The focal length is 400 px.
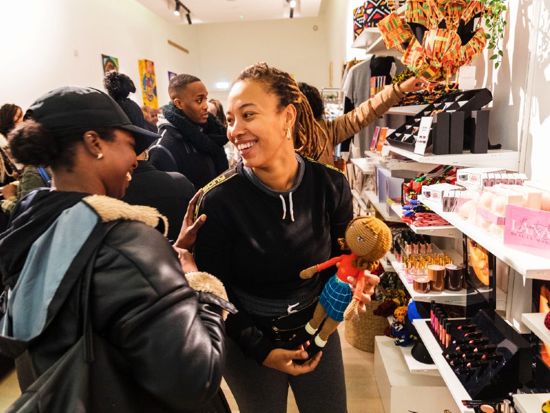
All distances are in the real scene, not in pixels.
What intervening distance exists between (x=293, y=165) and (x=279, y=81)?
0.28 metres

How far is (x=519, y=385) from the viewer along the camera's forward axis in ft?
4.42

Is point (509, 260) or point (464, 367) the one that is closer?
point (509, 260)

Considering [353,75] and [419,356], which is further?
[353,75]

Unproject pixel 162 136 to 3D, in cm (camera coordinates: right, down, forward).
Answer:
(-68, -42, 239)

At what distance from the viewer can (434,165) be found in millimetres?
2334

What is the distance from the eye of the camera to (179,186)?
1.81m

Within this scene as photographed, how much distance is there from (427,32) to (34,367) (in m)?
1.84

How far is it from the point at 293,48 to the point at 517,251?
1115 centimetres

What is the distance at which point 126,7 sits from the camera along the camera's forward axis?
23.7ft

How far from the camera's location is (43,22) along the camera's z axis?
4.92 metres

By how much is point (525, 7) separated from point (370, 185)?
1940mm

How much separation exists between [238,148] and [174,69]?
9.35 metres

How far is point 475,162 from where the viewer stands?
1.74m

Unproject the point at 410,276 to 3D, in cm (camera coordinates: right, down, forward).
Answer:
(77, 40, 223)

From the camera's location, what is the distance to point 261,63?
134 centimetres

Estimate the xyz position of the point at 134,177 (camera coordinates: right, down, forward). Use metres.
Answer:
(-0.60, -0.12, 1.70)

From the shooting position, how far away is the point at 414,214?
6.80 ft

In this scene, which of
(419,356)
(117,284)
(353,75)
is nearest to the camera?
(117,284)

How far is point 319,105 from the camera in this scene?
282cm

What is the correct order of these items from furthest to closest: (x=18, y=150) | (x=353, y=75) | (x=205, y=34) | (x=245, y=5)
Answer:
(x=205, y=34) → (x=245, y=5) → (x=353, y=75) → (x=18, y=150)

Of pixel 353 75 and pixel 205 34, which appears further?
pixel 205 34

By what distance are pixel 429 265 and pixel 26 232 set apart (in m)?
1.94
